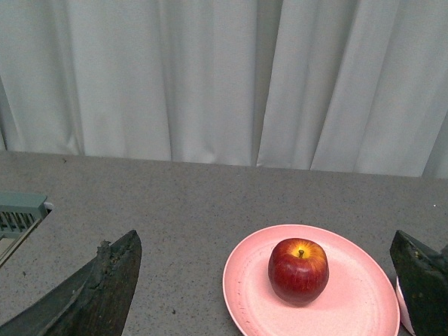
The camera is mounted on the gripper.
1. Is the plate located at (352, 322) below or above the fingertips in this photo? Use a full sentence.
The plate located at (352, 322) appears below the fingertips in the photo.
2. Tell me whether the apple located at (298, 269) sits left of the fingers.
Nope
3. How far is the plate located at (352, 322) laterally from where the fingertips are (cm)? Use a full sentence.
Lining my fingers up with the plate located at (352, 322) takes a sideways move of 13.8 cm to the right.
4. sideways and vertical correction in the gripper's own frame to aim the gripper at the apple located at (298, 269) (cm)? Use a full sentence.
The sideways and vertical offset from the gripper's axis to the apple located at (298, 269) is 6.5 cm to the right and 19.8 cm down.
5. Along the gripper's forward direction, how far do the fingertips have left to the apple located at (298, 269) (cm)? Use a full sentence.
For the fingertips to be even with the apple located at (298, 269), the arm must advance 18.0 cm.
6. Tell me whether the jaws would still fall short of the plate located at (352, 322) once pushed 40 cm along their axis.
Nope
